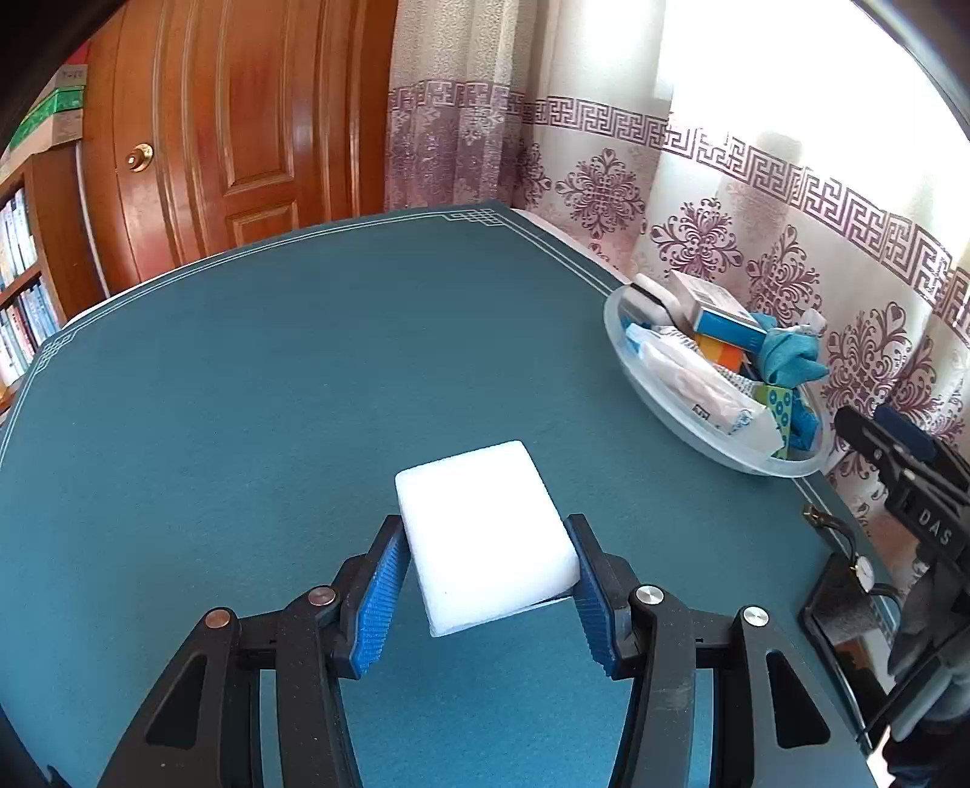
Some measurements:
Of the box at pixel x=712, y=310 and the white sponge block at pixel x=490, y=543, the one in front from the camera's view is the white sponge block.
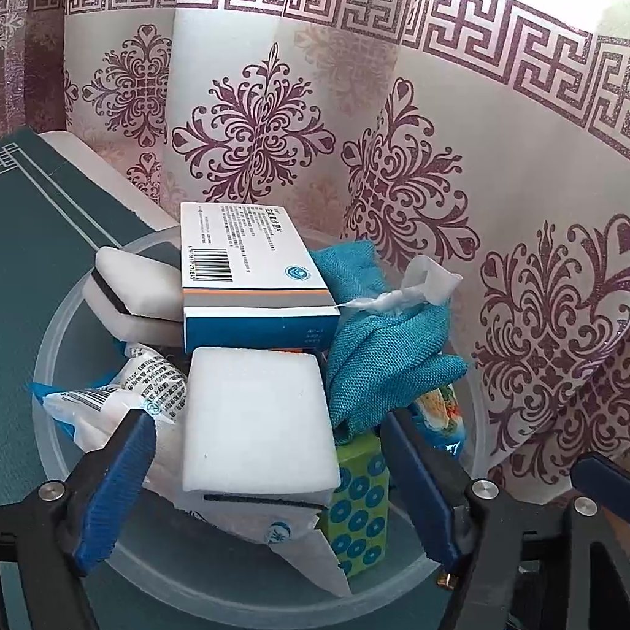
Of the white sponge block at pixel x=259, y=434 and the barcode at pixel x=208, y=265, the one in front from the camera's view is the white sponge block.
